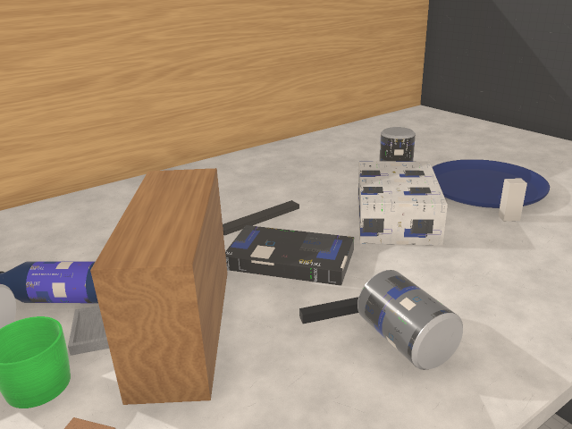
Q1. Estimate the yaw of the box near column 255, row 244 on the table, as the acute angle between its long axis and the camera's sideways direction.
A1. 17 deg

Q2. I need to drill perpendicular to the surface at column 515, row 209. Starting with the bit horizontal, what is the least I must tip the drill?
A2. 0 deg

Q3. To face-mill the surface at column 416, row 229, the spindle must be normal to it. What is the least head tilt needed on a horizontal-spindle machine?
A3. 0 deg

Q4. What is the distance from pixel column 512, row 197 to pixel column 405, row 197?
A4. 20.5 centimetres

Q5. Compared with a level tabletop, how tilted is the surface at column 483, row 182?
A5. 0 deg

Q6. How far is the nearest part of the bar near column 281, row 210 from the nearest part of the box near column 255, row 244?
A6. 3.2 centimetres

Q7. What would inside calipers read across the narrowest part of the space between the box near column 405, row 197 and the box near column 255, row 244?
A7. 2.4 centimetres

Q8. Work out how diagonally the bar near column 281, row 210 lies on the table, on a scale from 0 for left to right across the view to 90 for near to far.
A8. 37 deg

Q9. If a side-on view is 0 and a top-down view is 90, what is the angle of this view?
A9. 26 deg

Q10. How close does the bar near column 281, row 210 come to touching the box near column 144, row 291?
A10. 12.4 centimetres

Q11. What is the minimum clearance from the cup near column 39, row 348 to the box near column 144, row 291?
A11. 6.6 centimetres

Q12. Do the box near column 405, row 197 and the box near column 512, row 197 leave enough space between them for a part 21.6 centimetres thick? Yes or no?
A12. no

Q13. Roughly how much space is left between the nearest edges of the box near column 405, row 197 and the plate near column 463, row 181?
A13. 1.1 centimetres

